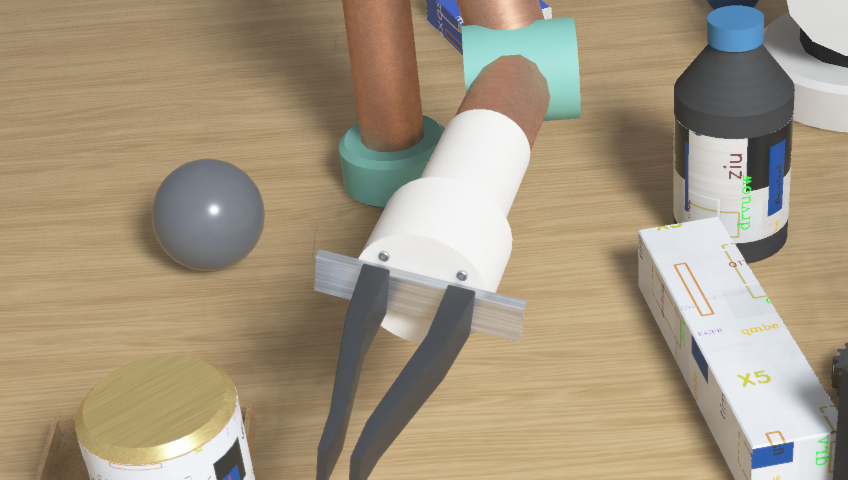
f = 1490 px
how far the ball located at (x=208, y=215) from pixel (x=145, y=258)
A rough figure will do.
About 0.08 m

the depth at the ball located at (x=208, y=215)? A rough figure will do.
About 0.85 m

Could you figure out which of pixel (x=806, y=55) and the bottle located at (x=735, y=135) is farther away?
Pixel (x=806, y=55)

